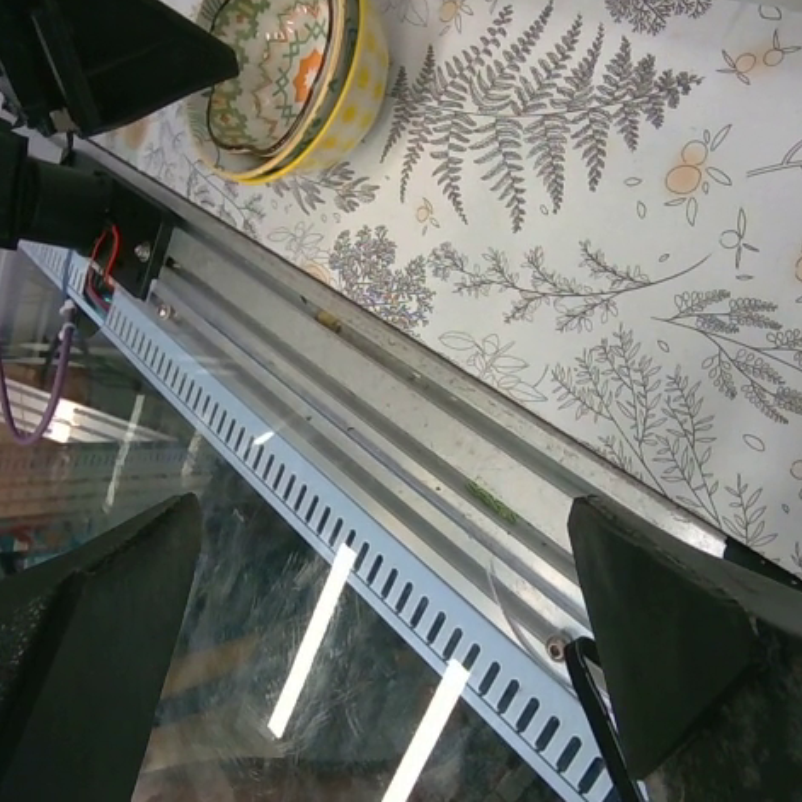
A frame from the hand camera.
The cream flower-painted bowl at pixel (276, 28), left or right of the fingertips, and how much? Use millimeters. Looks like 55 mm to the left.
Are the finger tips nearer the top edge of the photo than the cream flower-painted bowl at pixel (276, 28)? No.
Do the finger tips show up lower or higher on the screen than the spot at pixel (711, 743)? In the frame, the finger tips appear higher than the spot at pixel (711, 743).
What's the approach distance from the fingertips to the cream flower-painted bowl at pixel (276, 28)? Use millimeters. The cream flower-painted bowl at pixel (276, 28) is 274 mm ahead.
